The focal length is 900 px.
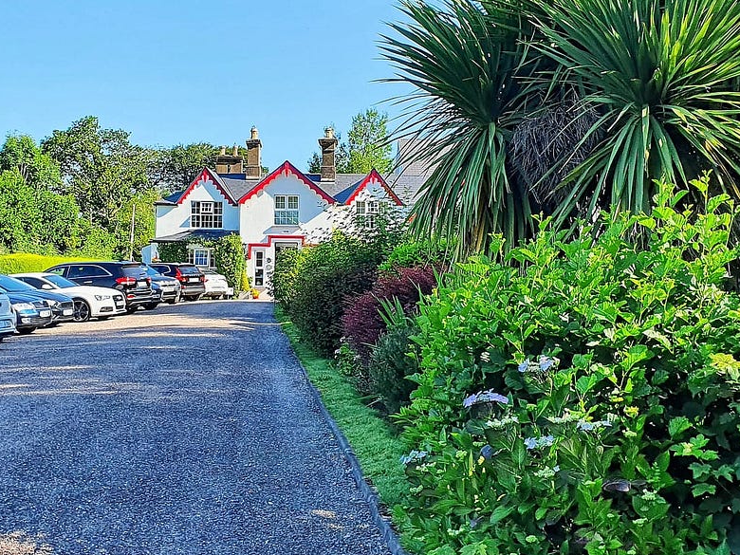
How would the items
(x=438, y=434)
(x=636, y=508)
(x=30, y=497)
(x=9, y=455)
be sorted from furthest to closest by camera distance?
1. (x=9, y=455)
2. (x=30, y=497)
3. (x=438, y=434)
4. (x=636, y=508)

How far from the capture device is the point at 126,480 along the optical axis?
668 cm

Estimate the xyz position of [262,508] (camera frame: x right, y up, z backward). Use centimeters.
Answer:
(-74, -157, -607)

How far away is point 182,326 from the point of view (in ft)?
73.3

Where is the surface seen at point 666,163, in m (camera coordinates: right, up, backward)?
(1.92, 0.75, -6.12)

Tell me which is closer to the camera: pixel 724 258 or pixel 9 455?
pixel 724 258

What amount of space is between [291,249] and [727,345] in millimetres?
26994

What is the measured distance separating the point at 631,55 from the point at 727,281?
173 centimetres

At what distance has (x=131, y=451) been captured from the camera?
767 centimetres

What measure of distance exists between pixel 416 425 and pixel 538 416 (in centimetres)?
128

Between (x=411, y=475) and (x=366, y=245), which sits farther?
(x=366, y=245)

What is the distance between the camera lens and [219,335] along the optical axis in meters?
19.8

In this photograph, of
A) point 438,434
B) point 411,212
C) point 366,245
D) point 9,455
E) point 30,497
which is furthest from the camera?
point 366,245

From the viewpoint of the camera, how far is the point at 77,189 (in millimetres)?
69275

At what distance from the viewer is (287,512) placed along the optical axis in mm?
6014

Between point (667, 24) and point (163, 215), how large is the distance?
5027 cm

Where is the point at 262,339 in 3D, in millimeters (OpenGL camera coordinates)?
(-2333, -1330, -19220)

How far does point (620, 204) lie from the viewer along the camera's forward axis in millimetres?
6467

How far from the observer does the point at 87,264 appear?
29.6 m

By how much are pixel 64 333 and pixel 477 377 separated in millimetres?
17845

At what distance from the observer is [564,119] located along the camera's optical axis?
7.76 meters

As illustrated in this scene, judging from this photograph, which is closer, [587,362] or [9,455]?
[587,362]

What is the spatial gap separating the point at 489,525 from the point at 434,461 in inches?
26.1
